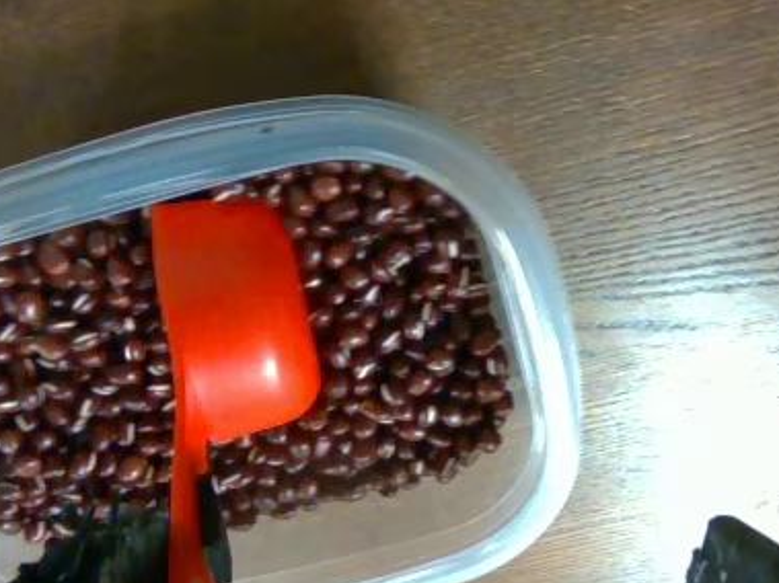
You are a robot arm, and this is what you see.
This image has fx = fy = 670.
fingertip-to-orange-red scoop lateral offset = left: 48 mm
the orange-red scoop forward separation from the jaw tips along the gripper's axis = 64 mm
EE-frame vertical error the orange-red scoop = up: 18 mm
